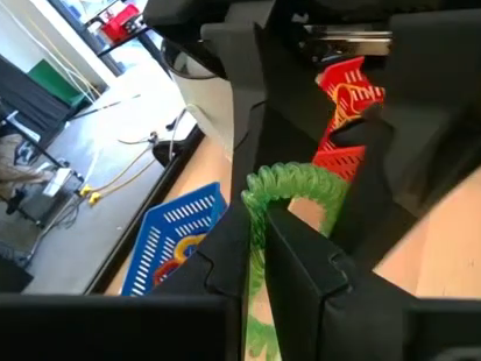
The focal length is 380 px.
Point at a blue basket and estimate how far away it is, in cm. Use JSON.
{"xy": [185, 217], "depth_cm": 46.5}
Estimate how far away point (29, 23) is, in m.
4.523
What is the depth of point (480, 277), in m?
0.259
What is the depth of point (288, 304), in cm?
7.6
